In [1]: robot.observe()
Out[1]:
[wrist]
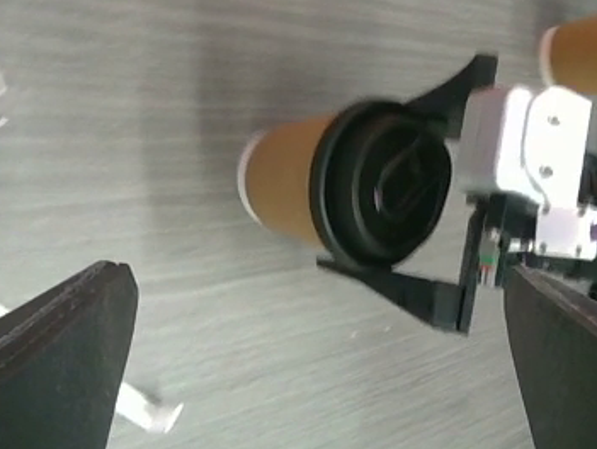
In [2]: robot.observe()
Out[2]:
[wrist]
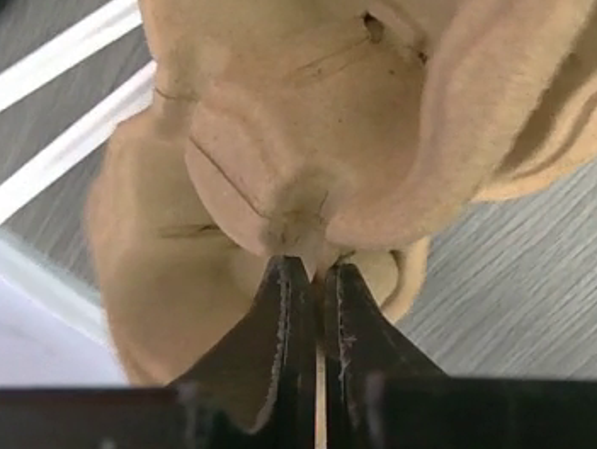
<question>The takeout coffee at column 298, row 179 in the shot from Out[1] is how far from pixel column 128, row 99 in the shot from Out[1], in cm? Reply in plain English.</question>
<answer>Straight-line distance, pixel column 128, row 99 in the shot from Out[1] to the takeout coffee at column 298, row 179 in the shot from Out[1]: 10.0 cm.</answer>
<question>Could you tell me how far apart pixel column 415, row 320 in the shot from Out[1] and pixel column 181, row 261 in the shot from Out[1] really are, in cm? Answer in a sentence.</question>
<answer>Pixel column 181, row 261 in the shot from Out[1] lies at a distance from pixel column 415, row 320 in the shot from Out[1] of about 21.0 cm.</answer>
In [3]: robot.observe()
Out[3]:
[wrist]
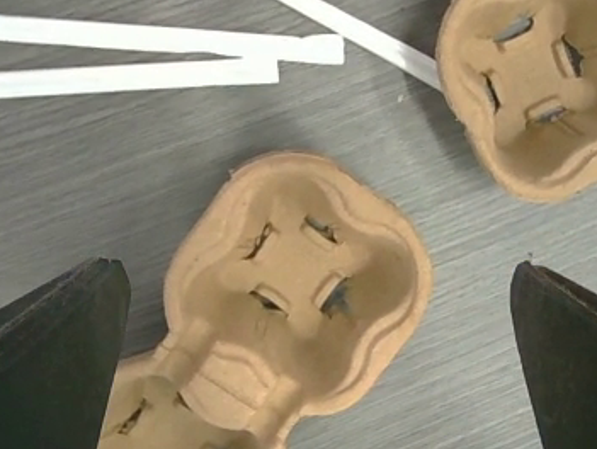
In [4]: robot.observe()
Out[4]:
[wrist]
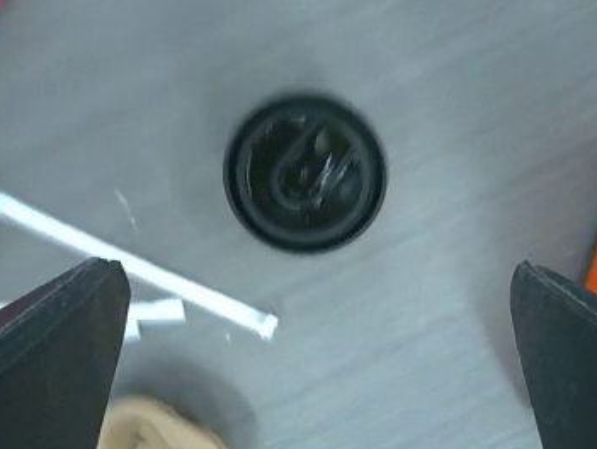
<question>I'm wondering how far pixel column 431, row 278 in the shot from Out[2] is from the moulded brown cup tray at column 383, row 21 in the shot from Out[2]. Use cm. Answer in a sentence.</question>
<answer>Measured in 3D, the distance from the moulded brown cup tray at column 383, row 21 in the shot from Out[2] to pixel column 431, row 278 in the shot from Out[2] is 13.2 cm.</answer>
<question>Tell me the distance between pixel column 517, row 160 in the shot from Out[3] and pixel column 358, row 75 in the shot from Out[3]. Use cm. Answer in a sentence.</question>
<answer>Pixel column 517, row 160 in the shot from Out[3] and pixel column 358, row 75 in the shot from Out[3] are 8.7 cm apart.</answer>
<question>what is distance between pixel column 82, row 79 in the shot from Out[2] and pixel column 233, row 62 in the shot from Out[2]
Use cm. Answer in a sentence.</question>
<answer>The estimated distance from pixel column 233, row 62 in the shot from Out[2] to pixel column 82, row 79 in the shot from Out[2] is 12.5 cm.</answer>
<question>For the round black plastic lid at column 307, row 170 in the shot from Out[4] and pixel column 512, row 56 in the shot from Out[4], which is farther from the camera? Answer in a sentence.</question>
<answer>As for the round black plastic lid at column 307, row 170 in the shot from Out[4] and pixel column 512, row 56 in the shot from Out[4], the farther away is pixel column 512, row 56 in the shot from Out[4].</answer>
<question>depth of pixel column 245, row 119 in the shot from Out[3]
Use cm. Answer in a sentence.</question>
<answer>Pixel column 245, row 119 in the shot from Out[3] has a depth from the camera of 32.4 cm.</answer>
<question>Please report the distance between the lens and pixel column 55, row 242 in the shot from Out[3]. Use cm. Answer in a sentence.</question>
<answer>The range from the camera to pixel column 55, row 242 in the shot from Out[3] is 33.1 cm.</answer>
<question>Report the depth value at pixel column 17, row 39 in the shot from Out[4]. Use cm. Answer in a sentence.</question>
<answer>The camera sees pixel column 17, row 39 in the shot from Out[4] at a depth of 45.8 cm.</answer>
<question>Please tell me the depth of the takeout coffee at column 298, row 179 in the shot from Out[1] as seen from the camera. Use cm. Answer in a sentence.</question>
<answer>From where the picture was taken, the takeout coffee at column 298, row 179 in the shot from Out[1] is about 32.9 cm away.</answer>
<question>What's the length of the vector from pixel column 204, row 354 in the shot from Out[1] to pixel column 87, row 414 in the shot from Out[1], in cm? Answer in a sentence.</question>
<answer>The real-world distance between pixel column 204, row 354 in the shot from Out[1] and pixel column 87, row 414 in the shot from Out[1] is approximately 27.2 cm.</answer>
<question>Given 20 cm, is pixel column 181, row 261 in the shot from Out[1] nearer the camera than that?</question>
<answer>No</answer>
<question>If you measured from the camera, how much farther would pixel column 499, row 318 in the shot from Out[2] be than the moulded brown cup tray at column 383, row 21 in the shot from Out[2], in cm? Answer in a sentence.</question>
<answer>Along the viewing axis, pixel column 499, row 318 in the shot from Out[2] lies beyond the moulded brown cup tray at column 383, row 21 in the shot from Out[2] by 11.0 cm.</answer>
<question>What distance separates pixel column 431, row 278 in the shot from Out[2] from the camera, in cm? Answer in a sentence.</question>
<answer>Relative to the camera, pixel column 431, row 278 in the shot from Out[2] sits at a depth of 25.7 cm.</answer>
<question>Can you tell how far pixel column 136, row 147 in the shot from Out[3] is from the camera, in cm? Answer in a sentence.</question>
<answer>The depth of pixel column 136, row 147 in the shot from Out[3] is 32.4 cm.</answer>
